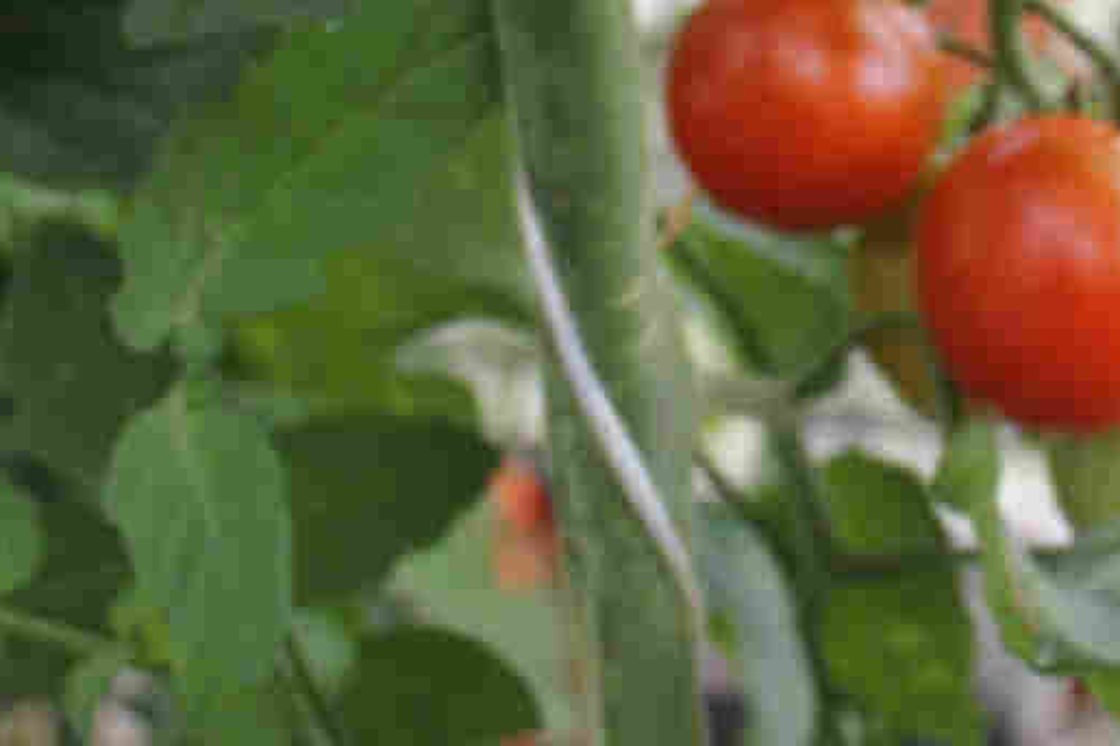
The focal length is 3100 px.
From the viewpoint of this photo, the ripe red tomato at [1068, 272] is 31.7 cm away.
distance from the tomato leaf at [305, 162] to the ripe red tomato at [1068, 272] is roughly 7.9 cm
